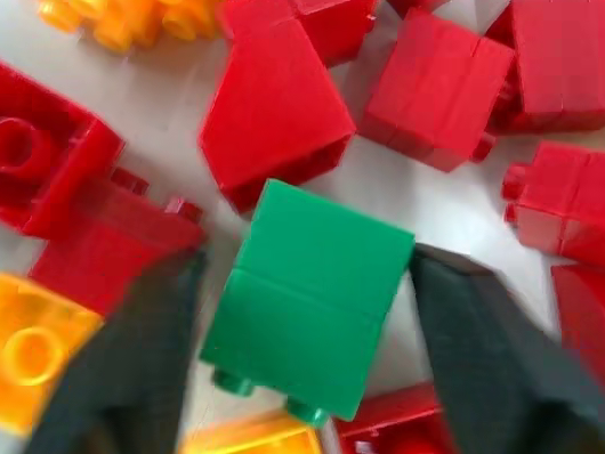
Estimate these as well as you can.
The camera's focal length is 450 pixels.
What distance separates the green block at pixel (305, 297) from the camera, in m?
0.090 m
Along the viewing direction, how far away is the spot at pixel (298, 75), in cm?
9.8 cm
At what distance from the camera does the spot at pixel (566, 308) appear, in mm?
117 mm
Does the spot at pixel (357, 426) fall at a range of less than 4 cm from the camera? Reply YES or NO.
NO
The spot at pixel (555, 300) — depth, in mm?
122 mm
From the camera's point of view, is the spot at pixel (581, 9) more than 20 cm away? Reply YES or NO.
NO
